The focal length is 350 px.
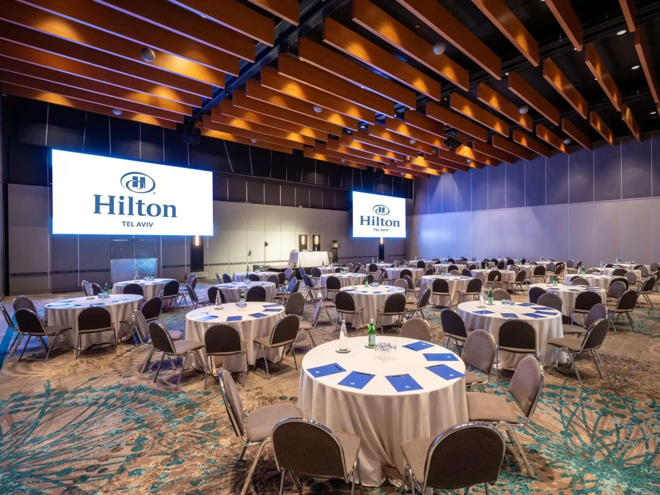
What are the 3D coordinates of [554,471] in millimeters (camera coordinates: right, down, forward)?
(1789, 1788, 2751)

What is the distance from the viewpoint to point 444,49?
6662mm

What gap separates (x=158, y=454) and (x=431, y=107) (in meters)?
9.88

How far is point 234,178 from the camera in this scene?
15427mm

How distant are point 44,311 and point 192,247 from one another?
714cm

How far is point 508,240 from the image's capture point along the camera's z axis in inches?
700

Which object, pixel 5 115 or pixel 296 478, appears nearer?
pixel 296 478

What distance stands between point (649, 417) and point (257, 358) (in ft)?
15.6

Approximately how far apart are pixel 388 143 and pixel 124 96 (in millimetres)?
8584

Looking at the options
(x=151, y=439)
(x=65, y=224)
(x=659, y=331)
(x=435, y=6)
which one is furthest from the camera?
(x=65, y=224)

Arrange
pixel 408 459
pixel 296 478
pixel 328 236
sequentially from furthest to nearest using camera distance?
pixel 328 236 → pixel 296 478 → pixel 408 459

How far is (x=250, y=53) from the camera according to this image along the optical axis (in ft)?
22.1

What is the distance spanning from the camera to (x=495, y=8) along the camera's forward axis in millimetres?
5451

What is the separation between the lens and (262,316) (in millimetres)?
5093

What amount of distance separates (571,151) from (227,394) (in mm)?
18411

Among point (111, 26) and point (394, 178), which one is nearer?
point (111, 26)

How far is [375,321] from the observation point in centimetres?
716

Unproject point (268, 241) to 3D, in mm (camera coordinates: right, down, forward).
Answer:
(-2832, -266, 16514)

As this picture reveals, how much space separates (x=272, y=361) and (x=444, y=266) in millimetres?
9873

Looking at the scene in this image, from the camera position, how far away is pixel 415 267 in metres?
14.2

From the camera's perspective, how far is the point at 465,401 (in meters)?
2.65

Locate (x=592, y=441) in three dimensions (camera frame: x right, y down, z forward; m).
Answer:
(2.42, 1.79, 3.16)

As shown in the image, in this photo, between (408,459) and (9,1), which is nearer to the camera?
(408,459)
